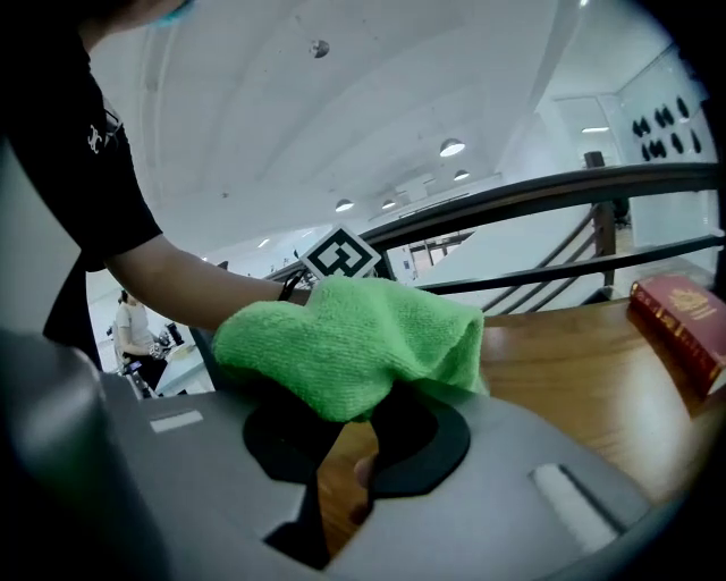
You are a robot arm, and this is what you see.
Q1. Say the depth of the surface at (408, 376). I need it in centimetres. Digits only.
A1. 7.0

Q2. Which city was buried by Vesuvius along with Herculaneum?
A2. Pompeii

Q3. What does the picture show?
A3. A wrist or gripper camera view shows a green cloth by dark gripper jaws, with a person's arm behind it, a red book on a table and a railing in a bright white room.

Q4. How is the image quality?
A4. It's a bit soft, with strong fisheye distortion and dark corners.

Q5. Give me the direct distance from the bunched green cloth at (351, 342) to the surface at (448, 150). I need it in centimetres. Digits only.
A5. 397.6

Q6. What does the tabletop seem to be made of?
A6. Polished wood

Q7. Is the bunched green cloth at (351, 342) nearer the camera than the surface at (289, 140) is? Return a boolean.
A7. true

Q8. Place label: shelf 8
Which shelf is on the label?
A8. The label says shelf 8.

